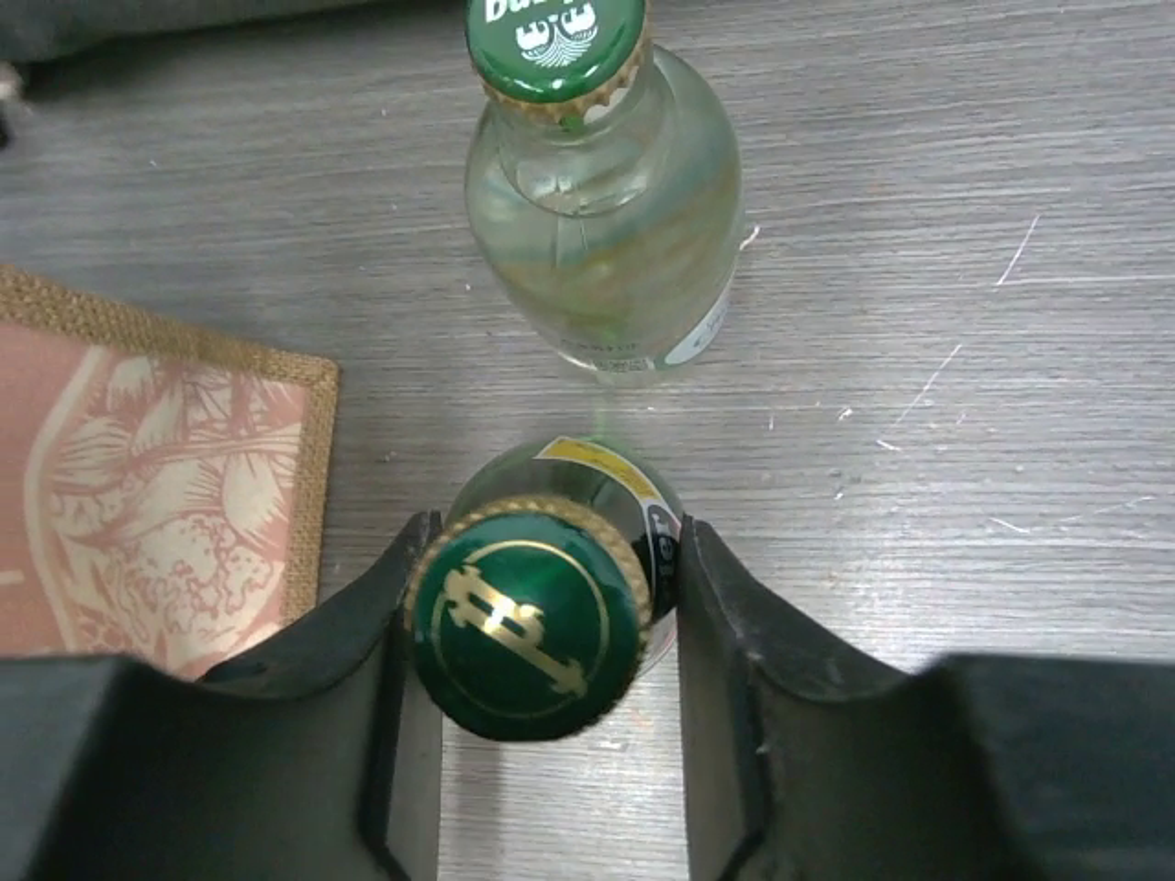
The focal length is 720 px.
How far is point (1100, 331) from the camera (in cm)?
24.2
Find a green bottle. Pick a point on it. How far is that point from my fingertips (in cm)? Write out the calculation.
Where the fingertips would meet: at (567, 535), depth: about 14.9 cm
Green bottle: at (601, 173), depth: about 12.4 cm
Forward = object depth - fingertip depth = 12.4 - 14.9 = -2.5 cm
Right of the fingertips: about 0.6 cm
Down from the fingertips: about -6.5 cm
Total distance = sqrt(forward^2 + right^2 + down^2) = sqrt((-2.5)^2 + 0.6^2 + (-6.5)^2) = 7.0 cm
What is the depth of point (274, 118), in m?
0.297
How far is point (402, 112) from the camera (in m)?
0.288
